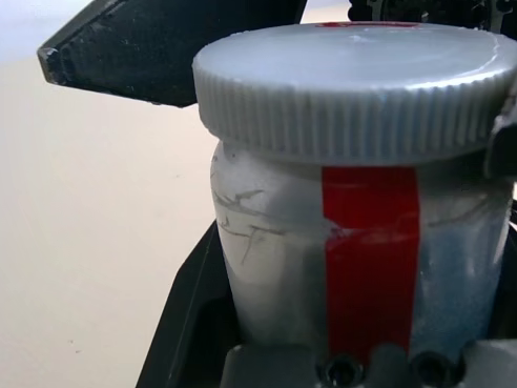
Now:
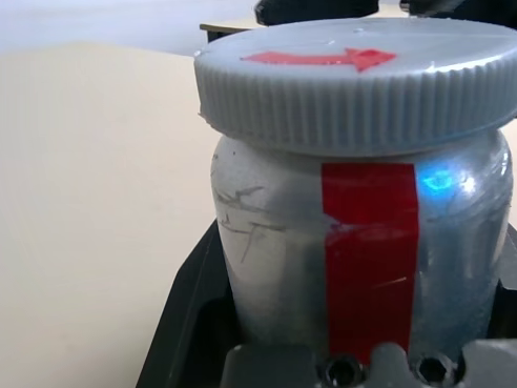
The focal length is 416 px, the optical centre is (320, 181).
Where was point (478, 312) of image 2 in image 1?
on the gripper
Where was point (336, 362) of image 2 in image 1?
on the gripper
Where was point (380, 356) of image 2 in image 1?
on the gripper
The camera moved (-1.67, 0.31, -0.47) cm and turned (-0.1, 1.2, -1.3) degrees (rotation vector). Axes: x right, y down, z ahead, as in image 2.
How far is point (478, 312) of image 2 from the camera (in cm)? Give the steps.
Match in image 1: it moves with the camera, so can't triangulate
Estimated depth ~ 8.0 cm
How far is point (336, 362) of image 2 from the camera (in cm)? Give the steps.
Match in image 1: it moves with the camera, so can't triangulate
Estimated depth ~ 6.4 cm
